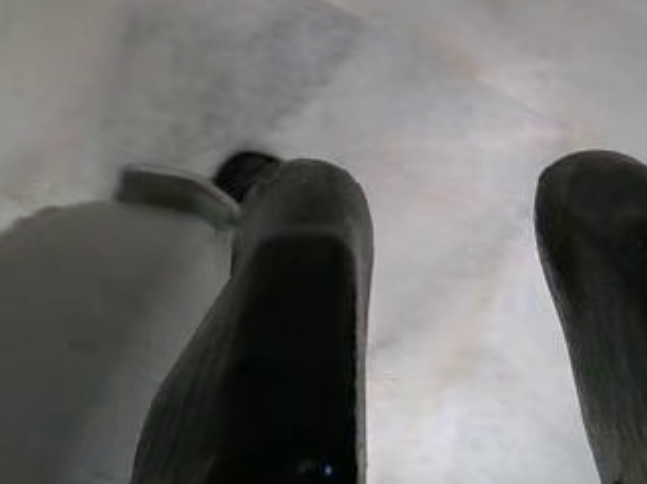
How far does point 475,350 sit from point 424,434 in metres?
0.082

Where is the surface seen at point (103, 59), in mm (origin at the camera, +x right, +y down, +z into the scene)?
(-167, -139, 607)

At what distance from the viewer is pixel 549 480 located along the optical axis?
0.692 meters

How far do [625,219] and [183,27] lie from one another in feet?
1.854

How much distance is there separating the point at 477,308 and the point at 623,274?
0.600 m

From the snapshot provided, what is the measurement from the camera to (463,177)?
2.114 feet

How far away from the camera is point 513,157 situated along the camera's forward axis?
0.638 metres

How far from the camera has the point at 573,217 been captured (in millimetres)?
85

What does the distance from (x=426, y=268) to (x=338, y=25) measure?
0.208m

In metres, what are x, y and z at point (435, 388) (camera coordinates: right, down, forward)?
(0.091, 0.117, 0.677)

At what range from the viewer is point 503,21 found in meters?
0.602

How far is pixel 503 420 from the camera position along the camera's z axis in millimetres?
678

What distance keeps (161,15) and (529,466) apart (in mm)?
467

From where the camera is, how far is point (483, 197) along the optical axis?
646 millimetres

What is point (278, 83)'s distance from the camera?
60.5cm

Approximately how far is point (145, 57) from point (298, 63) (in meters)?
0.116

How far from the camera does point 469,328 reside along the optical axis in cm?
66.9

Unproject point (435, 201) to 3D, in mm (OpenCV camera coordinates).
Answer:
(89, -33, 649)
